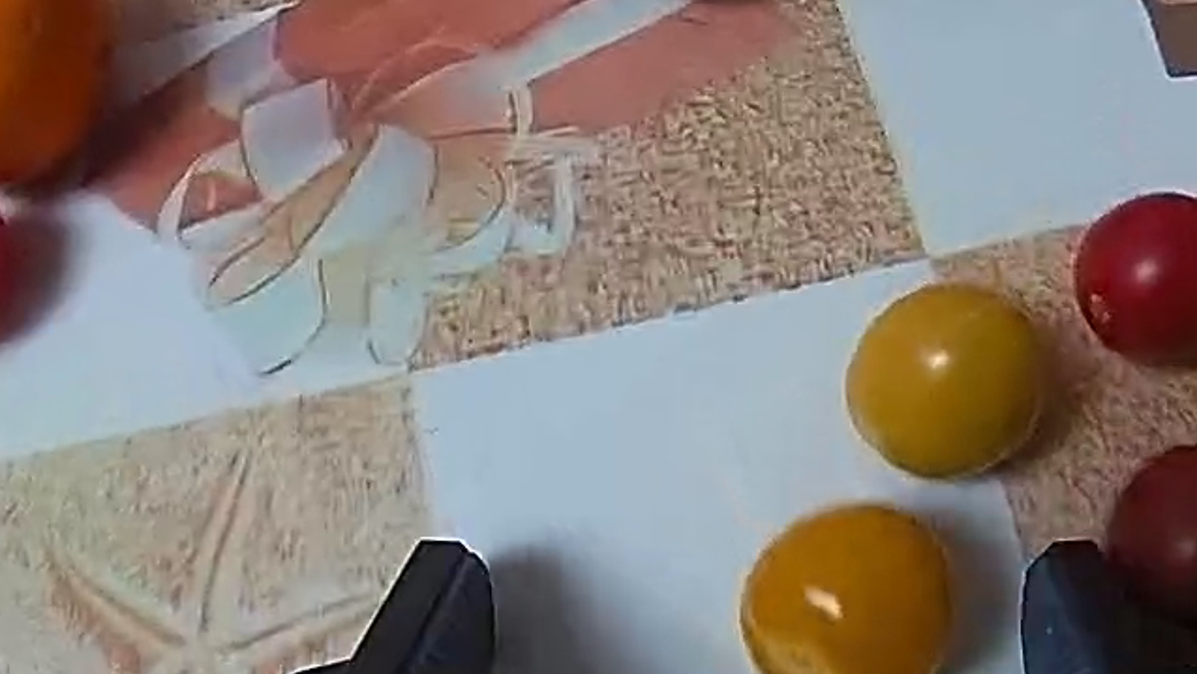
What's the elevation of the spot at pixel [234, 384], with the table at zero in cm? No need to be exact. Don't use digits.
zero centimetres

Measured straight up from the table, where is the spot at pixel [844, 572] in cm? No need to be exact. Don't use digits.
two centimetres

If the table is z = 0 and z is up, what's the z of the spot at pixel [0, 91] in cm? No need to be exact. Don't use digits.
two centimetres

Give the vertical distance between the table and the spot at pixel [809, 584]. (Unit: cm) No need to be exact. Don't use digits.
two centimetres

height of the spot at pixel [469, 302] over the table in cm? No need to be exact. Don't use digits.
zero centimetres

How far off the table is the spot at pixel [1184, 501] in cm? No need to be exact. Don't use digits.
two centimetres

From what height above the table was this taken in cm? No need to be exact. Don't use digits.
thirteen centimetres

